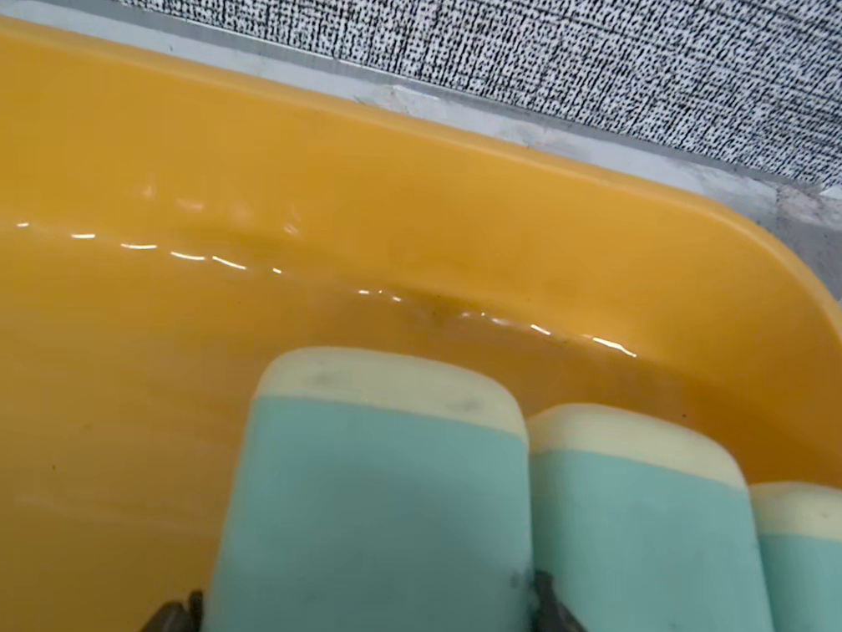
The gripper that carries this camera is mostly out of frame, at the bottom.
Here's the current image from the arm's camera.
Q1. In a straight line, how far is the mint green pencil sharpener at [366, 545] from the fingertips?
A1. Approximately 0.019 metres.

